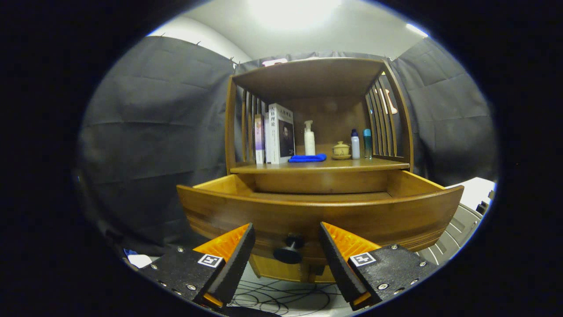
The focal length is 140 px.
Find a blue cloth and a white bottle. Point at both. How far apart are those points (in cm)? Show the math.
Blue cloth: pixel (307, 157), depth ≈ 54.2 cm
White bottle: pixel (309, 139), depth ≈ 58.0 cm
Difference in the image plane ≈ 8.9 cm
Depth difference = 58.0 − 54.2 = 3.8 cm
Distance = √(difference in the image plane² + depth difference²) = √(8.9² + 3.8²) = 9.7 cm
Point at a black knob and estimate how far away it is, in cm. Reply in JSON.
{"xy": [288, 252], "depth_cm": 16.3}
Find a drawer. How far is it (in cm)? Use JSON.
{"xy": [316, 211], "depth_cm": 16.5}
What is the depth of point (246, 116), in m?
0.53
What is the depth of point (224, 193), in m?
0.22
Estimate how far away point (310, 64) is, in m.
0.35
